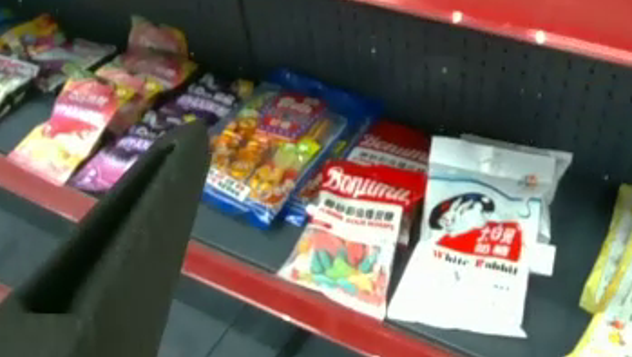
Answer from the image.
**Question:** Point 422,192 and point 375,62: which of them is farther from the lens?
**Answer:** point 375,62

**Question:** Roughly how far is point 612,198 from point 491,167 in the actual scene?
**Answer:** roughly 0.162 meters

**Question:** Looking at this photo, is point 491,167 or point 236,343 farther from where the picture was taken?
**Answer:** point 236,343

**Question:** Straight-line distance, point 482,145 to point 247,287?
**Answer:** roughly 0.312 meters

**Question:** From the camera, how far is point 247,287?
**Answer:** roughly 0.682 meters

